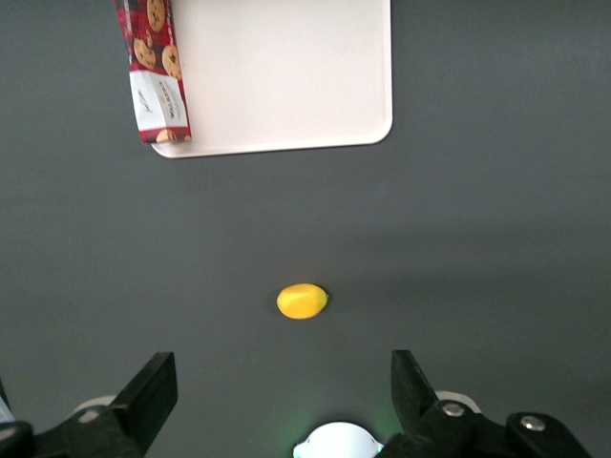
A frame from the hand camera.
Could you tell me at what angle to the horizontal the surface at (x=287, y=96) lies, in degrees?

Around 1°

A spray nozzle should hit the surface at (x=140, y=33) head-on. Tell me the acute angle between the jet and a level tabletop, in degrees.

Around 15°

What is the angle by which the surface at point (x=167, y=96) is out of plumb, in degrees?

Around 5°

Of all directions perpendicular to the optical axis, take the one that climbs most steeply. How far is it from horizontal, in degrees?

Around 15°

